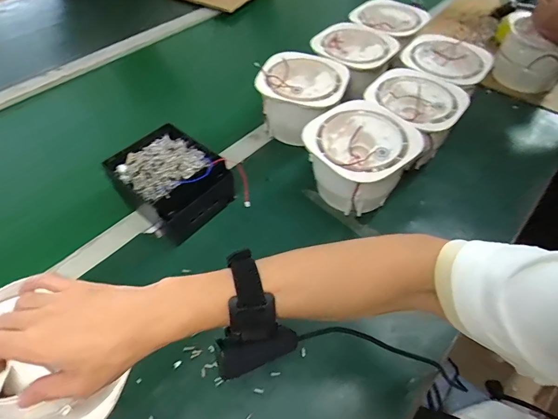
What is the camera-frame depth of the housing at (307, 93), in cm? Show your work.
Opposite edges: (254, 80), (349, 80)
Real size parallel to the image plane ≈ 16.2 cm
Size in the image = 349 − 254 = 95 px
Focal length ≈ 360 px
Distance = focal length × real size ÷ size in the image = 360 × 16.2 ÷ 95 = 61.4 cm
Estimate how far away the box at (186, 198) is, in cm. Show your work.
Opposite edges: (139, 139), (208, 222)
Real size parallel to the image plane ≈ 15.4 cm
Size in the image = √((208 − 139)² + (222 − 139)²) = 108 px
Distance = focal length × real size ÷ size in the image = 360 × 15.4 ÷ 108 = 51.3 cm
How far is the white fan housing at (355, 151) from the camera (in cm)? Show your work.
Opposite edges: (391, 111), (324, 201)
Real size parallel to the image plane ≈ 16.3 cm
Size in the image = √((391 − 324)² + (201 − 111)²) = 112 px
Distance = focal length × real size ÷ size in the image = 360 × 16.3 ÷ 112 = 52.4 cm
